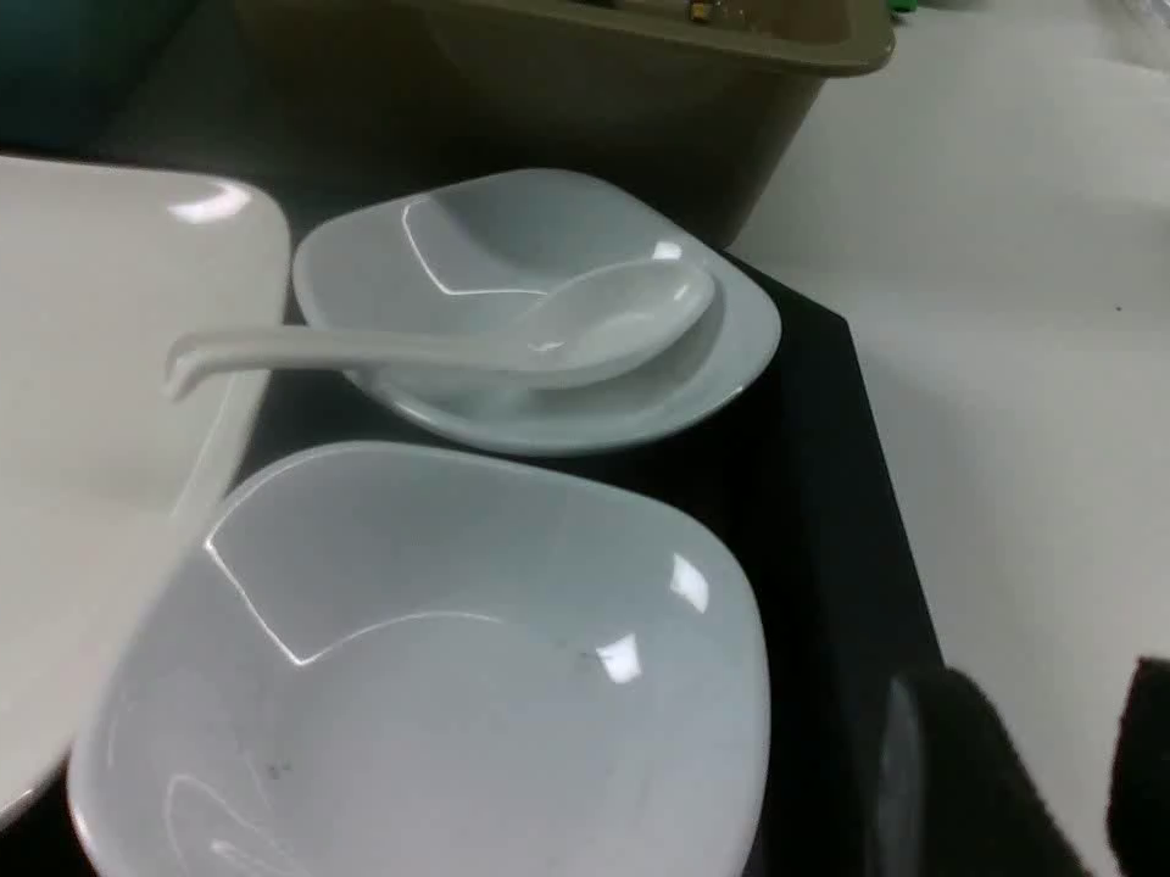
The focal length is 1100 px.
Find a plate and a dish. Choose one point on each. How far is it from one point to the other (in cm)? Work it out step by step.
Plate: at (433, 263), depth ≈ 34.8 cm
Dish: at (438, 686), depth ≈ 24.6 cm
Difference in the image plane ≈ 11.4 cm
Depth difference = 34.8 - 24.6 = 10.2 cm
Distance = sqrt(difference in the image plane^2 + depth difference^2) = sqrt(11.4^2 + 10.2^2) = 15.3 cm
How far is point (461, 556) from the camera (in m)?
0.269
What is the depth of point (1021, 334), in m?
0.399
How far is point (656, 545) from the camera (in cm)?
25.4
